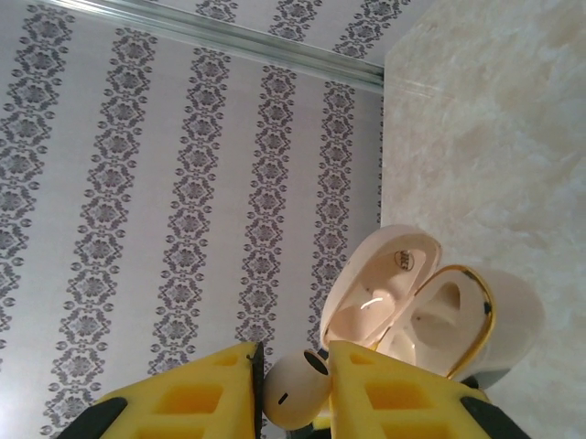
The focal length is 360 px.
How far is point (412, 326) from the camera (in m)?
0.102
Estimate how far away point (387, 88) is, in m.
0.705
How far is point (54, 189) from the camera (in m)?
0.572
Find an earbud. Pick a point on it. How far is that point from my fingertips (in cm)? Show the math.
Where the fingertips would meet: at (295, 359), depth ≈ 9.3 cm
Earbud: at (298, 383), depth ≈ 8.4 cm
Ahead = object depth - fingertip depth = 8.4 - 9.3 = -0.9 cm
Right of the fingertips ≈ 0.0 cm
Down from the fingertips ≈ 0.2 cm
Total distance = sqrt(ahead^2 + right^2 + down^2) = sqrt((-0.9)^2 + 0.0^2 + 0.2^2) = 0.9 cm
